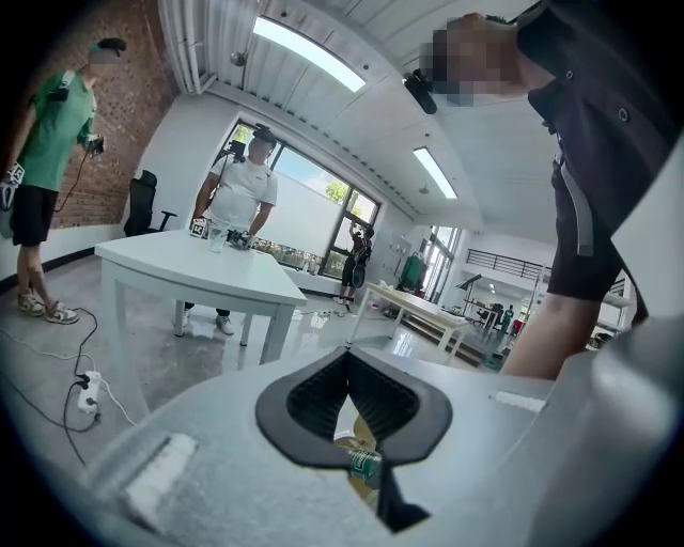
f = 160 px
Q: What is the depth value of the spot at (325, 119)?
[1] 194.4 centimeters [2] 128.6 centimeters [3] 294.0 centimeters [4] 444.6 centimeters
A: [1] 194.4 centimeters
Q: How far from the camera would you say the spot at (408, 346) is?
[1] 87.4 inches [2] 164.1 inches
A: [1] 87.4 inches
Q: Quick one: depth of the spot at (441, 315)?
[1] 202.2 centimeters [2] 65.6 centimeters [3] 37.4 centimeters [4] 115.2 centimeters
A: [4] 115.2 centimeters
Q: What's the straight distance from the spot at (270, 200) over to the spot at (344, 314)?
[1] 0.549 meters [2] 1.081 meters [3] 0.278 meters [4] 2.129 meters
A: [4] 2.129 meters
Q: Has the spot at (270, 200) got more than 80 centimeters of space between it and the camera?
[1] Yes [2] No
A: [1] Yes
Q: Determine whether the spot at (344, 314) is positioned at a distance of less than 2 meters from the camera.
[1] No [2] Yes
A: [1] No
